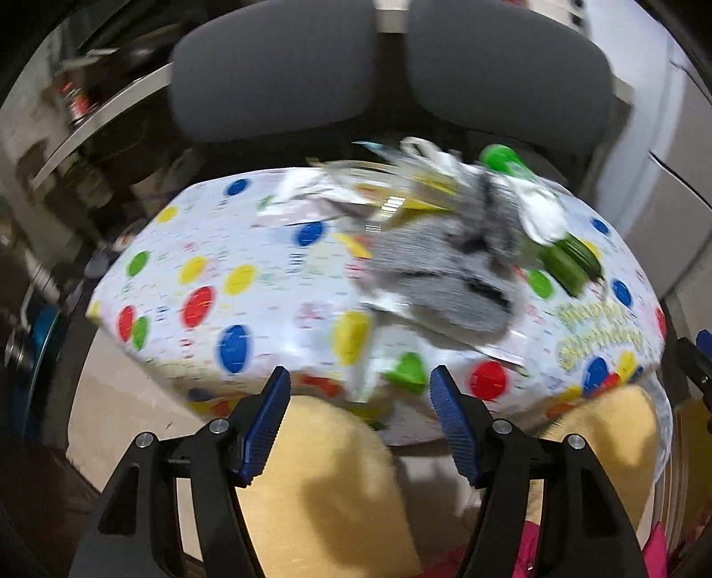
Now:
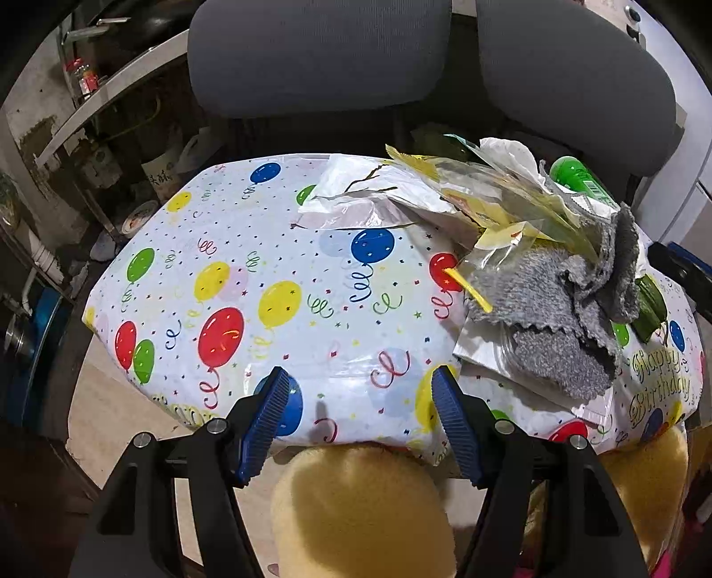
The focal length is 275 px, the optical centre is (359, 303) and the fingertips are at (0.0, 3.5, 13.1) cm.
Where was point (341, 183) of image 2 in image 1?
[290, 191]
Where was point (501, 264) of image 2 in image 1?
[389, 230]
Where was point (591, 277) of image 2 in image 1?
[467, 228]
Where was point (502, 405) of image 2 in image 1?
[412, 346]
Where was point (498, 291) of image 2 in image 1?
[384, 249]
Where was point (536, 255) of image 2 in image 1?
[423, 221]
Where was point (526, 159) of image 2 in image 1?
[428, 150]
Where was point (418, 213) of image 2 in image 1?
[346, 206]
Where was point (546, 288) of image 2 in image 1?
[430, 243]
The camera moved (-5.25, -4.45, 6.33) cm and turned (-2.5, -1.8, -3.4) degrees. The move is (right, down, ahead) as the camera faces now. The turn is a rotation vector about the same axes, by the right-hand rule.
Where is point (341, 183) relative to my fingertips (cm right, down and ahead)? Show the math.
Same point in image 1: (290, 191)
Lens distortion: too large to triangulate
Depth ≈ 27.3 cm
Right of the camera ≈ -1.9 cm
Down from the camera ≈ -12.8 cm
From the fingertips = (right, down, depth) − fingertips = (-1.9, -12.8, 27.3) − (0.0, 3.5, 13.1) = (-1.9, -16.3, 14.2) cm
If I closed now, would that point be between the fingertips? no
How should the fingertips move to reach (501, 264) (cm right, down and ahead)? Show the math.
Same point in image 1: (389, 230)
Lens distortion: too large to triangulate
Depth ≈ 15.7 cm
Right of the camera ≈ 9.1 cm
Down from the camera ≈ -2.5 cm
From the fingertips = (right, down, depth) − fingertips = (9.1, -2.5, 15.7) − (0.0, 3.5, 13.1) = (9.1, -6.0, 2.6) cm
If I closed now, would that point be between the fingertips? no
